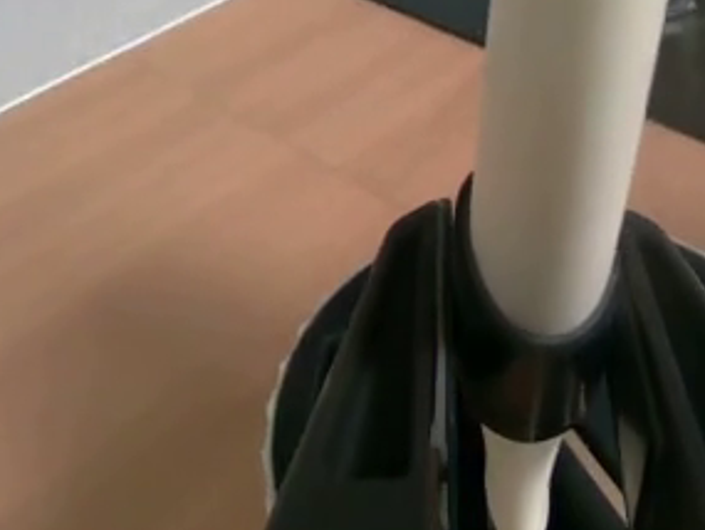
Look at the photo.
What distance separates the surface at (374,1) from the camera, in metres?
Estimated at 0.743 metres.
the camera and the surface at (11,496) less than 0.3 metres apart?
No
